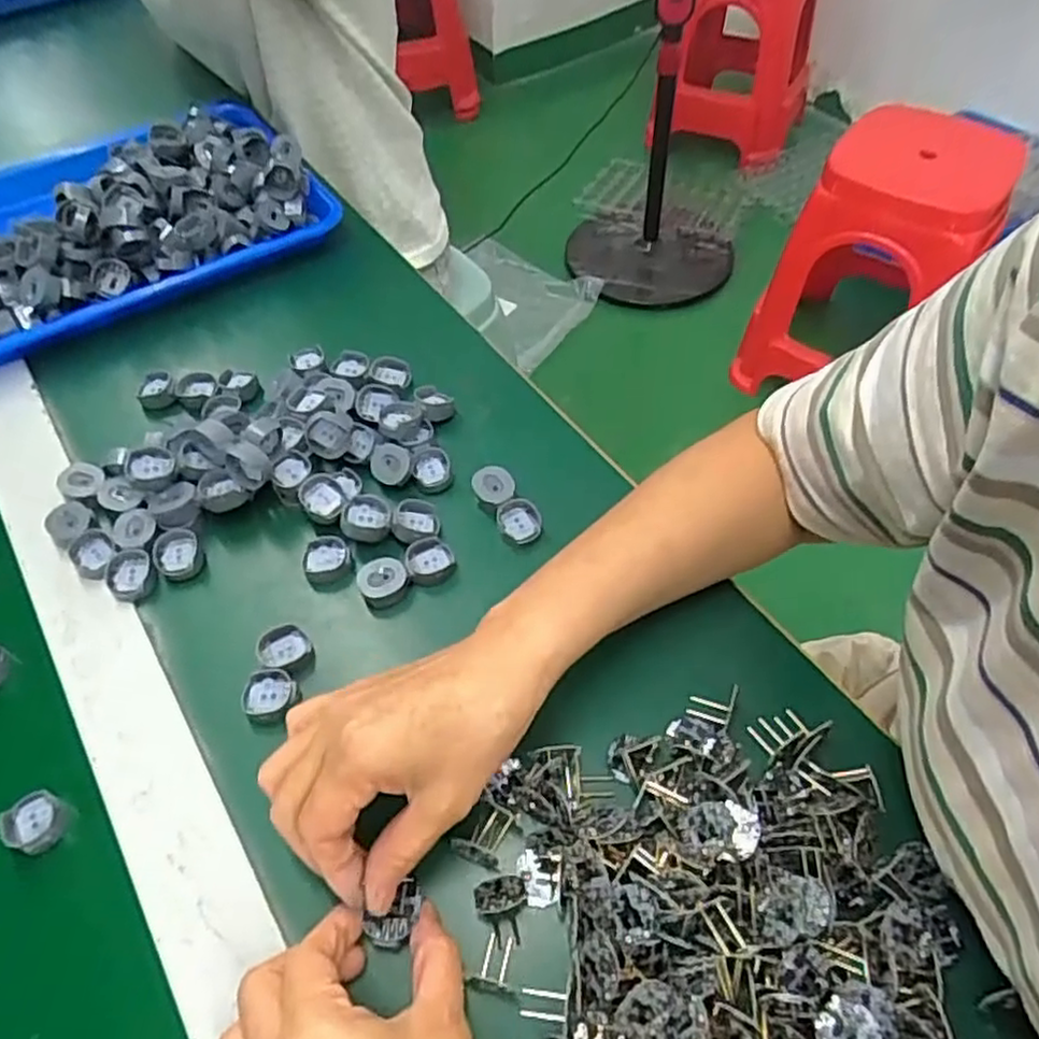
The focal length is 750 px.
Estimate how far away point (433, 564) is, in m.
0.442
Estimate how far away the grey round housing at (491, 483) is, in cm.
47.6
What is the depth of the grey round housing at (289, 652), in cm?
41.6
